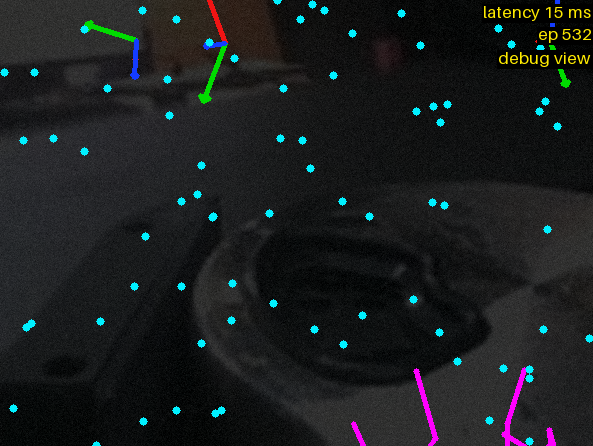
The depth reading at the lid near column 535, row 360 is 0.075 m.
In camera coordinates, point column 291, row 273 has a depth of 0.088 m.
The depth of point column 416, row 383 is 0.072 m.
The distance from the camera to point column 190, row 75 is 2.137 m.
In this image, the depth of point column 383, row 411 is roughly 0.069 m.
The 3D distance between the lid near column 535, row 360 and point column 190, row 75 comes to 2.100 m.
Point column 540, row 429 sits 0.066 m from the camera.
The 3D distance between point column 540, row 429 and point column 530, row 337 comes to 0.012 m.
